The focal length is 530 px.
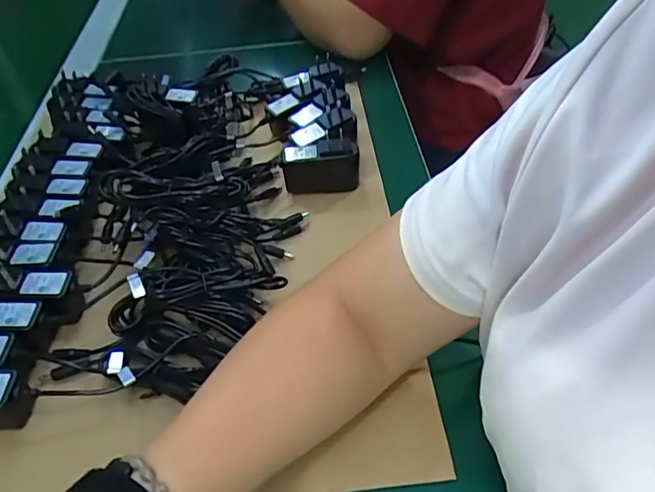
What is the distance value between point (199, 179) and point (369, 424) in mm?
279

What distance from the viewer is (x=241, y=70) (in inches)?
25.93

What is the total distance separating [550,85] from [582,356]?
0.366ft

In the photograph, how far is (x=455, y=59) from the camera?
786 millimetres

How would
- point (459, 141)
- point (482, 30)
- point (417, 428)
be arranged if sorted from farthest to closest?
point (459, 141) > point (482, 30) > point (417, 428)

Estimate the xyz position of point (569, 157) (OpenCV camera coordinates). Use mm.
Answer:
(95, -35, 208)

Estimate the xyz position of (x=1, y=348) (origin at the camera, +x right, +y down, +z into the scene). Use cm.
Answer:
(-22.6, 7.1, 36.9)

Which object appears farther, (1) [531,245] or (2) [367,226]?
(2) [367,226]

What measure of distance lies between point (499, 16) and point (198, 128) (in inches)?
20.20

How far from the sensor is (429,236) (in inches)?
10.88

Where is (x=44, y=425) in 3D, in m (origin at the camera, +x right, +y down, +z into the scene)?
(-0.194, 0.123, 0.365)

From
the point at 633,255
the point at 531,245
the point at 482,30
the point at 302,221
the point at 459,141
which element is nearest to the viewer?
the point at 633,255

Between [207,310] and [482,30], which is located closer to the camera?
[207,310]

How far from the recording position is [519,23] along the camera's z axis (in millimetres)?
816

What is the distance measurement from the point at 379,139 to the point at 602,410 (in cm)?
42.9

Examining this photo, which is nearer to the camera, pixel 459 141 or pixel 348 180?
pixel 348 180

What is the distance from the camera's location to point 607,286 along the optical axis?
200 mm

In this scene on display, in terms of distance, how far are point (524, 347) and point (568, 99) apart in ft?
0.337

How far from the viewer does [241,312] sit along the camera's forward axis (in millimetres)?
401

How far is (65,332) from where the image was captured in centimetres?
42.4

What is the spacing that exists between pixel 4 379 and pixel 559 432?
33.5cm

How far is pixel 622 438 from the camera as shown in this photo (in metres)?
0.200

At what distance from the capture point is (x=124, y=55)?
29.59 inches
